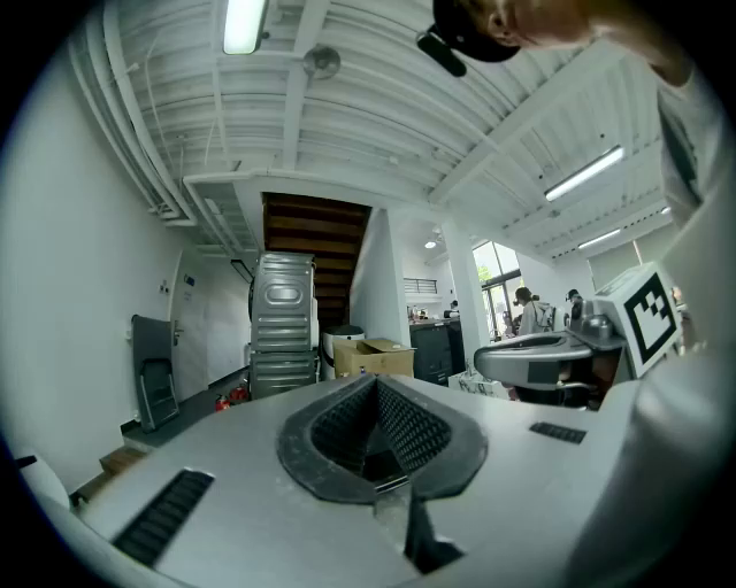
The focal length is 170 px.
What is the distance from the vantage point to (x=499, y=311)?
5.258 metres

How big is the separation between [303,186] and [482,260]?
6503 mm

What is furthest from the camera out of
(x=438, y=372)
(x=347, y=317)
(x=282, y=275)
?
(x=347, y=317)

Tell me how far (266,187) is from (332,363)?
6.562ft

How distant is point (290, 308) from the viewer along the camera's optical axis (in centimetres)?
130.9

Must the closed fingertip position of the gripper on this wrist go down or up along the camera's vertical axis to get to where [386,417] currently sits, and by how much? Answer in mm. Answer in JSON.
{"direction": "down", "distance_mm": 20}

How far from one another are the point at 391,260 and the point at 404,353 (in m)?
0.948

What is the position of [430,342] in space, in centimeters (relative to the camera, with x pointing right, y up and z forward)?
(63.6, -55.5, 176.9)

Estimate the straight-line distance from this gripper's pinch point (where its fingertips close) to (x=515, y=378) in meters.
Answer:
0.119

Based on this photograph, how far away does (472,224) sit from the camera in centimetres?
222.0

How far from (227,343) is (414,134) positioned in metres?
4.447

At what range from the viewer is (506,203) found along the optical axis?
2.036 metres

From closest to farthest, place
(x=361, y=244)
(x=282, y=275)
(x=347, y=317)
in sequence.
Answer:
(x=282, y=275) → (x=361, y=244) → (x=347, y=317)

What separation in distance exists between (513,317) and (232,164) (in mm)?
6720

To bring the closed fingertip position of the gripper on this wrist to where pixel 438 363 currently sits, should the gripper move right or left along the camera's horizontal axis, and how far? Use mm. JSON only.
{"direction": "right", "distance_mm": 724}

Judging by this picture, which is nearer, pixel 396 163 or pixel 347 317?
pixel 396 163

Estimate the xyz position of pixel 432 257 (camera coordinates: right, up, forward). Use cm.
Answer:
(196.9, 107.8, 532.6)

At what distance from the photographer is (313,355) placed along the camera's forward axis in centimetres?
129.6

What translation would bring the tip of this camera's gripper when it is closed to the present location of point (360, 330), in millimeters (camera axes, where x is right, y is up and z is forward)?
(-149, -451, 2096)

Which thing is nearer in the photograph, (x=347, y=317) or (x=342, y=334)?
(x=342, y=334)

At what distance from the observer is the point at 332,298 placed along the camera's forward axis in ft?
9.692

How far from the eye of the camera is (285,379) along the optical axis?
1.164 metres

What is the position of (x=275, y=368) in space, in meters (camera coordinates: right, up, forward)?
(-0.729, -0.585, 1.158)

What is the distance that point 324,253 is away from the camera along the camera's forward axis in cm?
231.8

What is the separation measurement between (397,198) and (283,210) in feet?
4.249

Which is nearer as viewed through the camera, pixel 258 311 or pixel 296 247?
pixel 258 311

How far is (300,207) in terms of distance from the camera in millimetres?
1760
